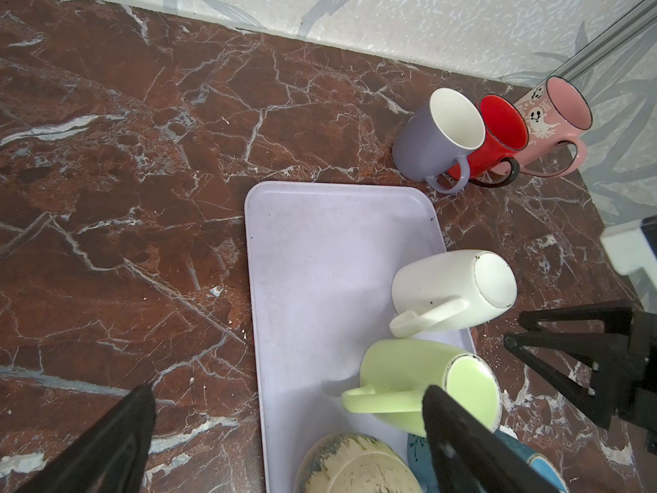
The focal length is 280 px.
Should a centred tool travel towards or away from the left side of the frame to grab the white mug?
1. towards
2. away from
2
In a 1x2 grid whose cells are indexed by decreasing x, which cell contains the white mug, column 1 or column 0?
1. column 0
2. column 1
1
